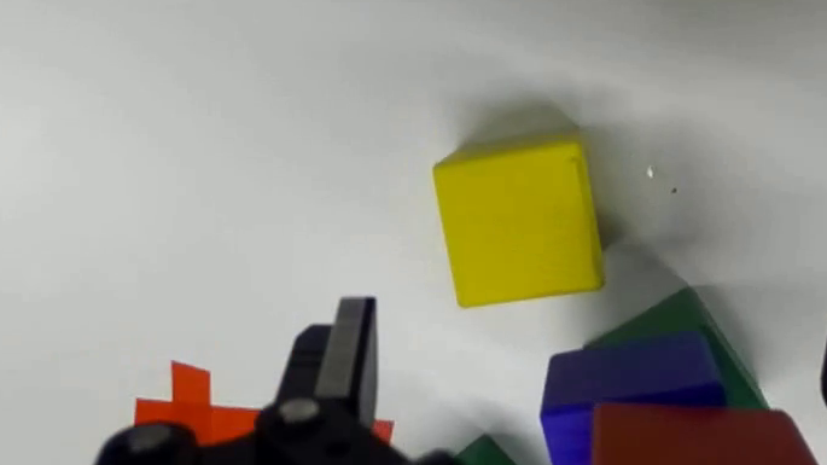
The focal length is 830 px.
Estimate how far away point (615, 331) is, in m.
0.32
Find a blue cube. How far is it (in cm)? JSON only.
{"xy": [658, 371], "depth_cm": 23.6}
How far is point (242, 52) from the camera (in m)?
0.33
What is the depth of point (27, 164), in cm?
35.6
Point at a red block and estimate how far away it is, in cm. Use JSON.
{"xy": [702, 464], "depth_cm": 18.5}
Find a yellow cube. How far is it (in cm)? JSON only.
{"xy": [513, 186], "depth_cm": 26.8}
